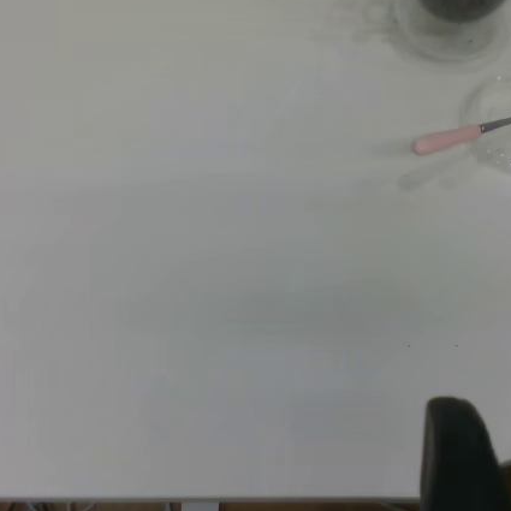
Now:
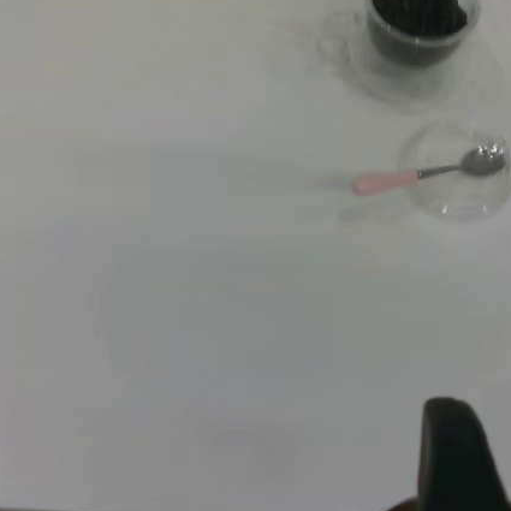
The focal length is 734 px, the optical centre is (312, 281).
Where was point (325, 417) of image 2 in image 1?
[408, 385]
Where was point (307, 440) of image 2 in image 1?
[391, 410]
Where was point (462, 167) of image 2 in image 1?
out of view
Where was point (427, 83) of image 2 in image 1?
[481, 37]
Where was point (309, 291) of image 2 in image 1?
[378, 260]
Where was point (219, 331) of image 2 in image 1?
[291, 307]
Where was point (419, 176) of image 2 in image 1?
[481, 130]
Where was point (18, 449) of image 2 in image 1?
[105, 439]
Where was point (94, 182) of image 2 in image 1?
[154, 173]
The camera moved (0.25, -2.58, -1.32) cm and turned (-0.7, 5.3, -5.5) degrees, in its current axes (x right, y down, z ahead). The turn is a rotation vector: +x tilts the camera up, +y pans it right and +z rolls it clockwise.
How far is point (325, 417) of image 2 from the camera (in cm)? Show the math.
Same point in image 1: (408, 385)
Lens distortion: small
With the camera's turn undone = (408, 385) rotated by (0.7, -5.3, 5.5) degrees = (330, 381)
Parallax in y = 381 - 417 = -36 px
Pixels from centre = 381 - 281 = 100 px
Depth = (focal length · move down - pixels from centre · move ahead) / parallax = (734 · (-2.58) - 100 · (-1.32)) / (-36) = (-1893.72 - (-132)) / (-36) = -1761.72 / (-36) = 48.9 cm
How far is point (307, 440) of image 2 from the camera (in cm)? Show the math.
Same point in image 1: (391, 410)
Lens distortion: small
With the camera's turn undone = (391, 410) rotated by (0.7, -5.3, 5.5) degrees = (311, 404)
Parallax in y = 404 - 440 = -36 px
Pixels from centre = 404 - 281 = 123 px
Depth = (focal length · move down - pixels from centre · move ahead) / parallax = (734 · (-2.58) - 123 · (-1.32)) / (-36) = (-1893.72 - (-162.36)) / (-36) = -1731.36 / (-36) = 48.1 cm
